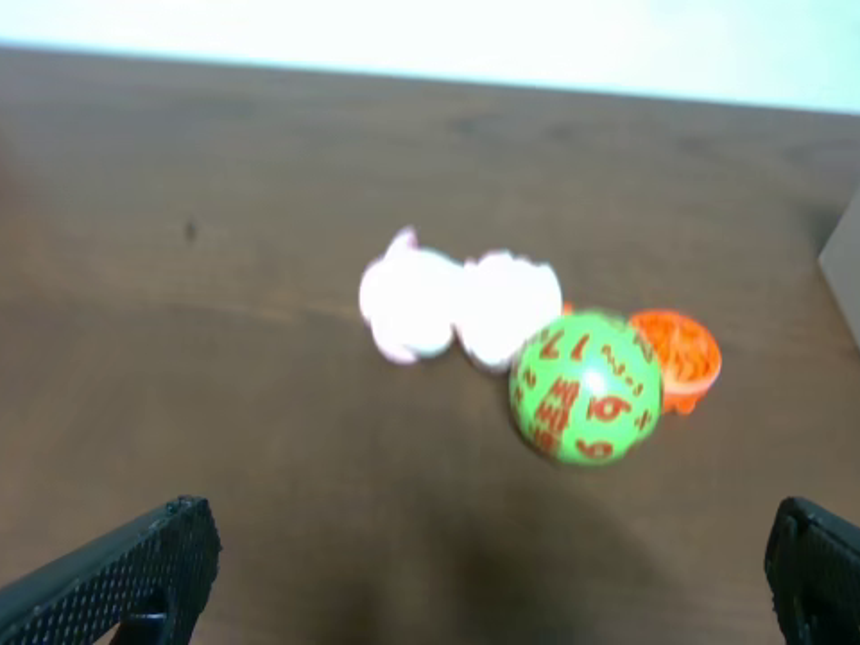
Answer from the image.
(1) Does the green numbered ball seen at [588, 369] appear on the left or right relative to the tool tip?
(1) left (2) right
Solution: 2
(2) How much more forward travel do the fingers need to be level with the green numbered ball seen at [588, 369]?
(1) 9 centimetres (2) 12 centimetres (3) 18 centimetres (4) 26 centimetres
Solution: 2
(3) Left of the end effector or right of it, where's the small orange toy seen at [683, 341]?
(1) right (2) left
Solution: 1
